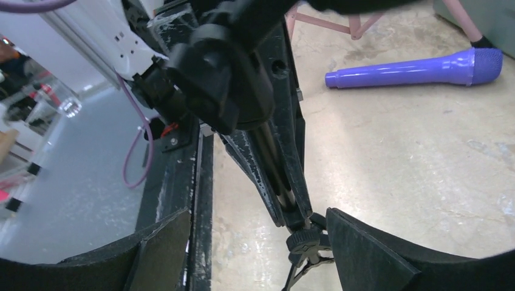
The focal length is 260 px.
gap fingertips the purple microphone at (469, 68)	36 cm
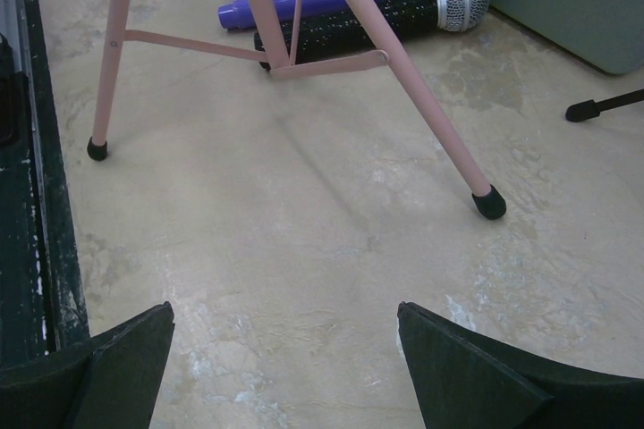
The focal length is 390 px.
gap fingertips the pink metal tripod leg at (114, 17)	29 cm
